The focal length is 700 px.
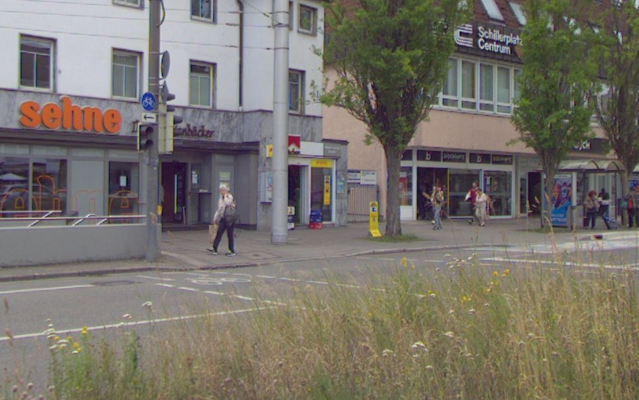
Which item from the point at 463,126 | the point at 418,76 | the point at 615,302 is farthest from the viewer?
the point at 463,126

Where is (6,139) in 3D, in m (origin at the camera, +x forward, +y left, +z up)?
(19.22, 8.92, 1.65)

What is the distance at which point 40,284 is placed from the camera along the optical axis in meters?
10.7

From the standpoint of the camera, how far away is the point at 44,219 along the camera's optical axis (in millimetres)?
14112

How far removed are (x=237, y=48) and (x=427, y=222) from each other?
31.3 ft

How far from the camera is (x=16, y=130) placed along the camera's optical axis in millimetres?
19107

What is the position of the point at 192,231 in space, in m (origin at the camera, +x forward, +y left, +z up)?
(21.28, 3.91, -0.92)

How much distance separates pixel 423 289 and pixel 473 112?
1133 inches

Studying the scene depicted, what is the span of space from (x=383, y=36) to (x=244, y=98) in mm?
6001

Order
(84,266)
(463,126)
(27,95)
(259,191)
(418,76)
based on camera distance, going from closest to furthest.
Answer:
(84,266)
(27,95)
(418,76)
(259,191)
(463,126)

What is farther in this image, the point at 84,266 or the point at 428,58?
the point at 428,58

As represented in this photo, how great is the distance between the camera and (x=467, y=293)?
4.98 meters

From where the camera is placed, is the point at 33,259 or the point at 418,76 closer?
the point at 33,259

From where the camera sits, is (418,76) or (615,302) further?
(418,76)

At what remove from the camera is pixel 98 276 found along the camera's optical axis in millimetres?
12309

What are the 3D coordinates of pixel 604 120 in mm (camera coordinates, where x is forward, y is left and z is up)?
(31326, -12112, 3282)

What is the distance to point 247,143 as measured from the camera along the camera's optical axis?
24529 mm

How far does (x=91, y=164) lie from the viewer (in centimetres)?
2119

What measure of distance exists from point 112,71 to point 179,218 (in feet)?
17.5

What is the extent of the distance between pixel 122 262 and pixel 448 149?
2156 cm

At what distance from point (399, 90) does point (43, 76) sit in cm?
1252

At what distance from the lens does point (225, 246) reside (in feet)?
55.9

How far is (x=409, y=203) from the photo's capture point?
3134cm
